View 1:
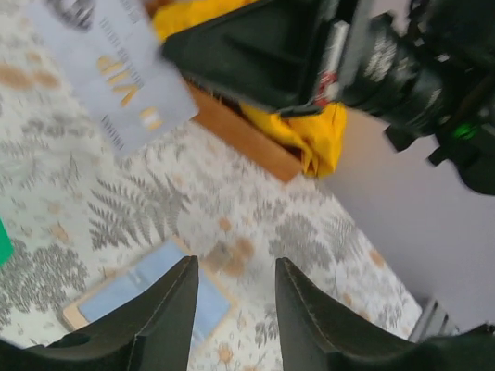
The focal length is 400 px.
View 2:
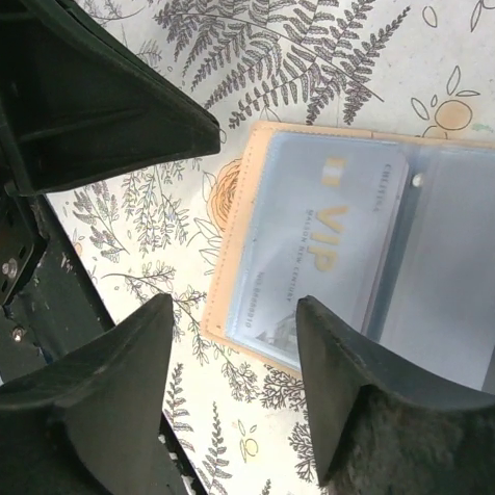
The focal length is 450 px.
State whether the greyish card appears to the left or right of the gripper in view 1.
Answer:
left
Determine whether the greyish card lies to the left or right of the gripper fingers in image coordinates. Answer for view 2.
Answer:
right
